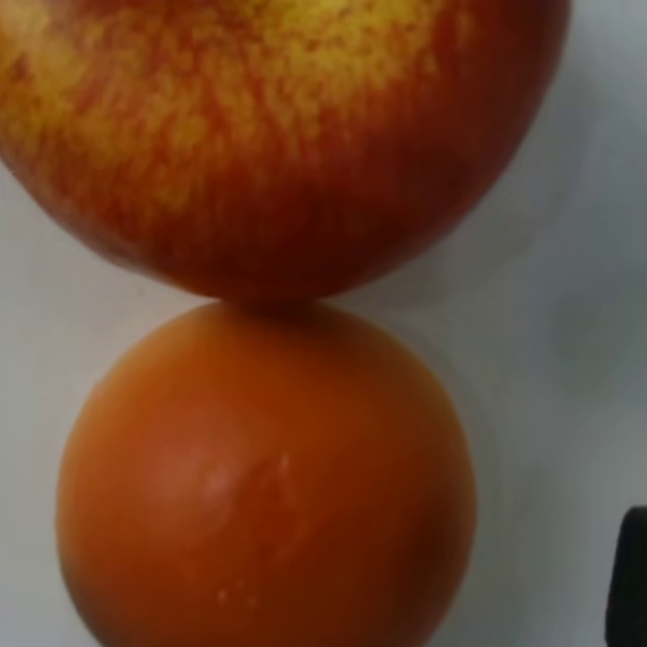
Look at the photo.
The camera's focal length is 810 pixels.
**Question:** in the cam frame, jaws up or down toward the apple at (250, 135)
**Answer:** Up.

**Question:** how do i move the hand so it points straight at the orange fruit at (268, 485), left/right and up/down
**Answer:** Left: 0.5 cm, up: 1.7 cm.

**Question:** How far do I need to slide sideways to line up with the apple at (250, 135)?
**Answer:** Left: 0.7 cm.

